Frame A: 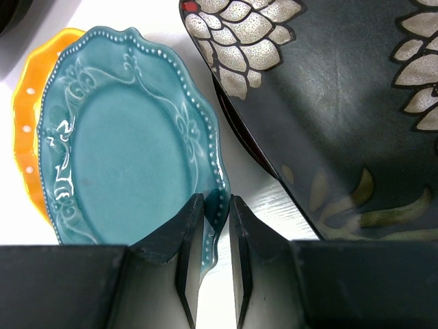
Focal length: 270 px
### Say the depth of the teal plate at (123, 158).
approximately 19.8 cm

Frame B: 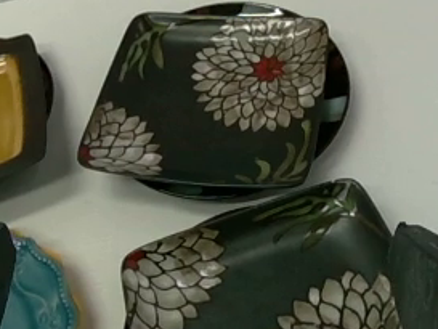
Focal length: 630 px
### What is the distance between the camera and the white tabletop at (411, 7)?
approximately 61.2 cm

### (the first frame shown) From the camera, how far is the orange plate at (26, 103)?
approximately 25.5 cm

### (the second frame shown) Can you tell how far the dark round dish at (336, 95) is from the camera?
approximately 52.7 cm

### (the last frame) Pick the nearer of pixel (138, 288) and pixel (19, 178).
pixel (138, 288)

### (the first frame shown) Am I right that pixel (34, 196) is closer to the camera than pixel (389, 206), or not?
no

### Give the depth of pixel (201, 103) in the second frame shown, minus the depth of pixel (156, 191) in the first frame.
36.8 cm

